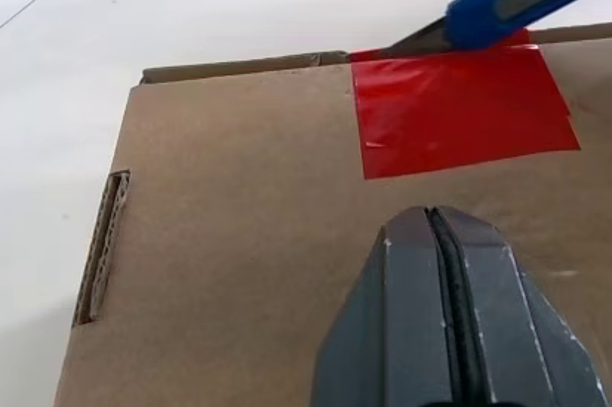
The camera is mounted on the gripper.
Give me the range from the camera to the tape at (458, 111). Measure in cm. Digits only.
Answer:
12.9
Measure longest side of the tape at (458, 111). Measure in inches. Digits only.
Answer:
1.8
